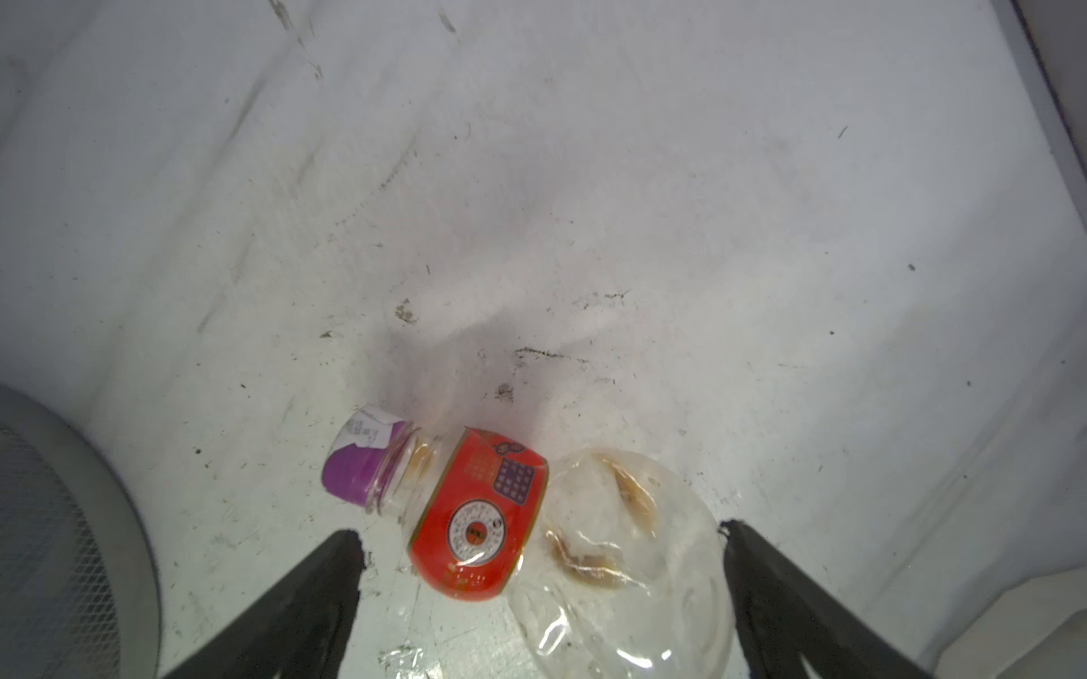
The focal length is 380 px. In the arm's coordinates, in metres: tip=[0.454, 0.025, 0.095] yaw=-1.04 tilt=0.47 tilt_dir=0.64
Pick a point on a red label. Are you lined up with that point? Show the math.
Red label: at (473, 529)
Spot straight below the gripper: (539, 479)
Offset right in the image ≈ -0.021 m
Offset up in the image ≈ -0.012 m
Image right, in the arm's axes = (cos(yaw), sin(yaw)) = (cos(-1.04), sin(-1.04)) = (0.506, -0.862)
Image up, in the arm's axes = (-sin(yaw), cos(yaw)) = (0.862, 0.506)
Move = offset right × image right + offset up × image up = -0.021 × (0.506, -0.862) + (-0.012) × (0.862, 0.506) = (-0.021, 0.012) m
Target = tip + move = (0.454, 0.025) + (-0.021, 0.012) = (0.433, 0.037) m
Length of the move = √((-0.021)² + 0.012²) = 0.024 m
Lined up (within 0.02 m)? 0.024 ≥ 0.02, so no
